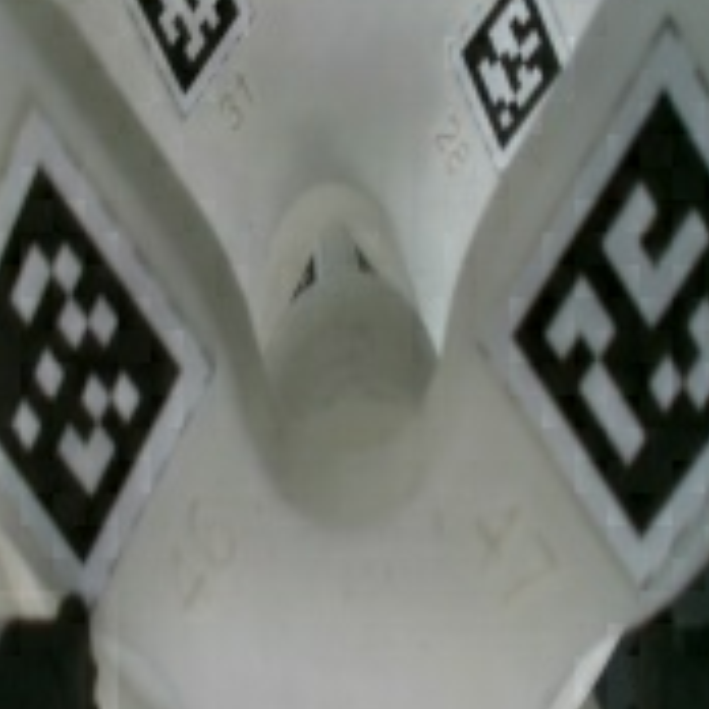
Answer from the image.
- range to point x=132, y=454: 0.06 m
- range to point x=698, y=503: 0.07 m
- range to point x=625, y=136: 0.07 m
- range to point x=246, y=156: 0.18 m
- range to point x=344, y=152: 0.18 m
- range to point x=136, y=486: 0.06 m
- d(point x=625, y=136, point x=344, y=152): 0.12 m
